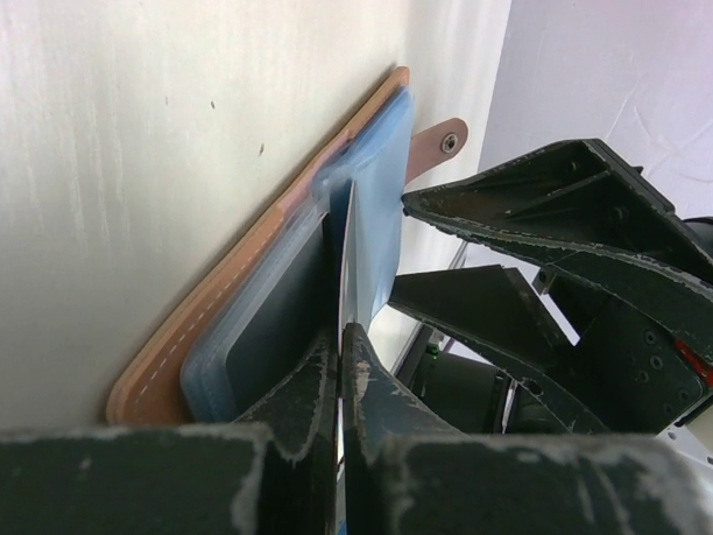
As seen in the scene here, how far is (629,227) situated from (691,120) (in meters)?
0.46

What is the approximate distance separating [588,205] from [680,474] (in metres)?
0.18

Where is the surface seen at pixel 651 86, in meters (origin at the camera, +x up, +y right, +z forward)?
(0.194, 0.318, 0.545)

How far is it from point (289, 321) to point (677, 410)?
6.05 inches

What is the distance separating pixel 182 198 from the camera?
0.290 ft

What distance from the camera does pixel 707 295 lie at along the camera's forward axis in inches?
6.19

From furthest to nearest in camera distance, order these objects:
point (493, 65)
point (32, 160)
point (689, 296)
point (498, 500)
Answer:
point (493, 65), point (689, 296), point (32, 160), point (498, 500)

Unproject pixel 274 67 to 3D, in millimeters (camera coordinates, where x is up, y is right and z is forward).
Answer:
(43, -18, 108)

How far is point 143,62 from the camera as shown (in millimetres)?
73

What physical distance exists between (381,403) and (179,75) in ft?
0.21

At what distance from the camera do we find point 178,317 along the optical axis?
3.58 inches

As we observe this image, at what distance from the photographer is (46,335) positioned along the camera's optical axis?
67 millimetres

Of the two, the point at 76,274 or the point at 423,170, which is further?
the point at 423,170

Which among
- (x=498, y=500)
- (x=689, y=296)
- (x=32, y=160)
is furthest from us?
(x=689, y=296)

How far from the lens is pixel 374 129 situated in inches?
6.22

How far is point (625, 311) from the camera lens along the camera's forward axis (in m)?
0.20

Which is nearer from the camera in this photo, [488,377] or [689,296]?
[689,296]

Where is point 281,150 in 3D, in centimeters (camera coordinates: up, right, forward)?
(2.8, -1.8, 11.9)

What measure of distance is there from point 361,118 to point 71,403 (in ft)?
0.38

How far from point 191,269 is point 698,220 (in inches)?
8.67

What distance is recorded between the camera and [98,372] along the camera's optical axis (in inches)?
3.07

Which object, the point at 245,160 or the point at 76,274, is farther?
the point at 245,160

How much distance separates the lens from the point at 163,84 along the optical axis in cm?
7.7
